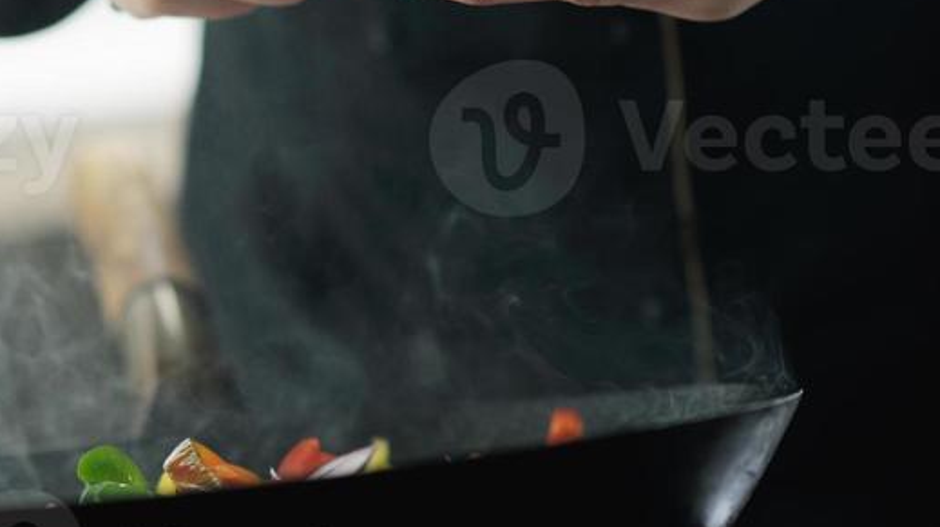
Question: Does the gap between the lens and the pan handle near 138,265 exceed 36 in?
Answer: Yes

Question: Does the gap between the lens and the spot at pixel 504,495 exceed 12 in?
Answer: Yes

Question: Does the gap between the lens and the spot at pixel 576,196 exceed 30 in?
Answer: Yes

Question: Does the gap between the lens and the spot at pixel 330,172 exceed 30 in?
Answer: Yes

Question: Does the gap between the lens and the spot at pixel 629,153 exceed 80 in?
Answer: No

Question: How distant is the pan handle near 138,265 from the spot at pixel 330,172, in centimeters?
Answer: approx 9.8 cm

